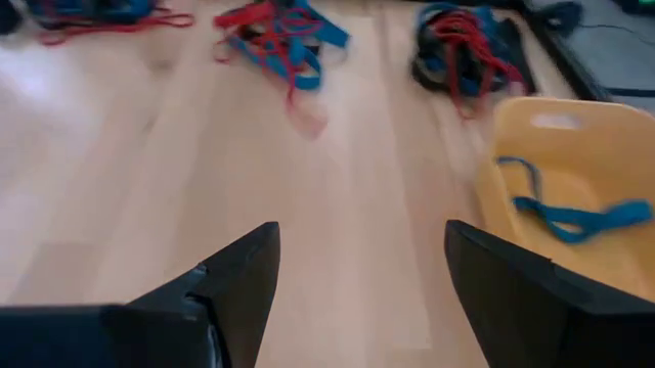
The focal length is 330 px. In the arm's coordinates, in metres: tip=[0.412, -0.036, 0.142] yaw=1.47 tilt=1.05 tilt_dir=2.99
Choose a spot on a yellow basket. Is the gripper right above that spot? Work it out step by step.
Yellow basket: at (585, 141)
Spot straight below the gripper: (321, 347)
Error right in the picture ≈ 0.226 m
Error up in the picture ≈ 0.159 m
Picture right, in the arm's axes = (cos(yaw), sin(yaw)) = (cos(1.47), sin(1.47)) = (0.101, 0.995)
Picture up, in the arm's axes = (-sin(yaw), cos(yaw)) = (-0.995, 0.101)
Move = error right * picture right + error up * picture up = 0.226 * (0.101, 0.995) + 0.159 * (-0.995, 0.101) = (-0.135, 0.241) m
Target = tip + move = (0.412, -0.036) + (-0.135, 0.241) = (0.277, 0.205) m
Distance to move = sqrt((-0.135)^2 + 0.241^2) = 0.276 m
Lined up (within 0.02 m)? 0.276 >= 0.02, so no
